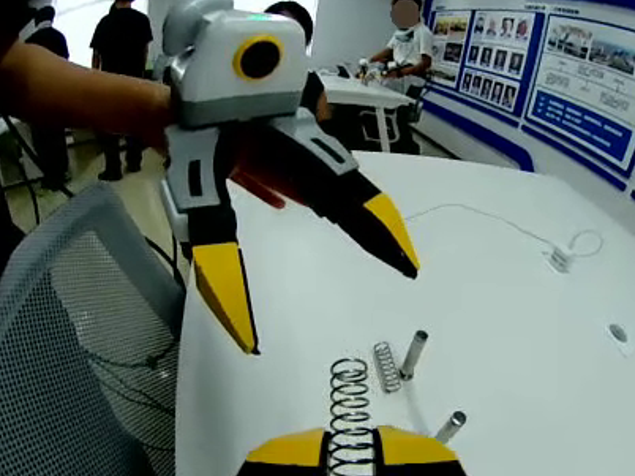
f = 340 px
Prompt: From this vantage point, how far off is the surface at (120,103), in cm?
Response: Relative to the camera, the surface at (120,103) sits at a depth of 21.3 centimeters.

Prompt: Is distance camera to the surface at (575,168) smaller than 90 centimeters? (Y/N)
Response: N

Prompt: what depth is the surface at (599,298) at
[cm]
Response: From the viewpoint of this photo, the surface at (599,298) is 41.8 centimeters away.

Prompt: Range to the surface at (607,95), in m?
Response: The surface at (607,95) sits 1.510 meters from the camera.

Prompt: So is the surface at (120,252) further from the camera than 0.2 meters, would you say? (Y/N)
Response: Y

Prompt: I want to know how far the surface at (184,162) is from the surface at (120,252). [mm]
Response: The distance of the surface at (184,162) from the surface at (120,252) is about 200 millimeters.

